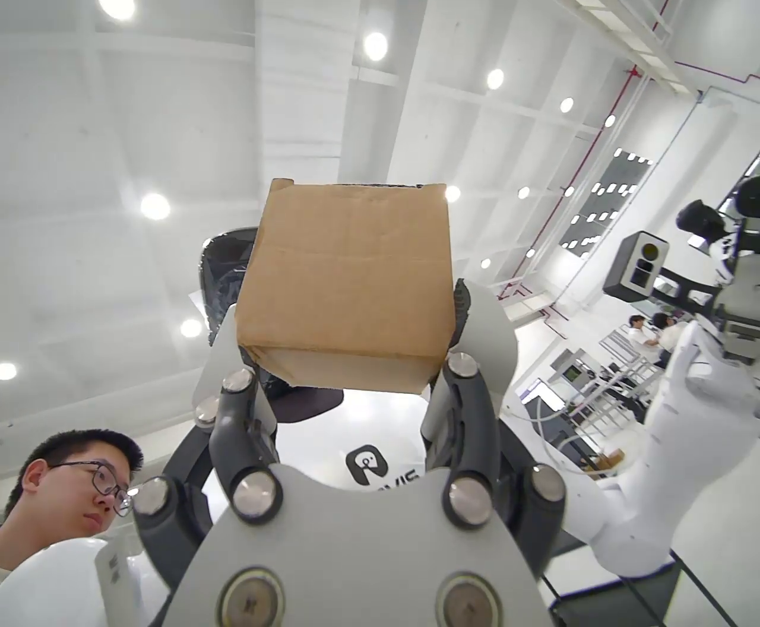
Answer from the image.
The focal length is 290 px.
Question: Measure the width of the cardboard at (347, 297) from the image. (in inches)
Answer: 3.1

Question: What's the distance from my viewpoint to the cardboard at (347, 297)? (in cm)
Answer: 10.6

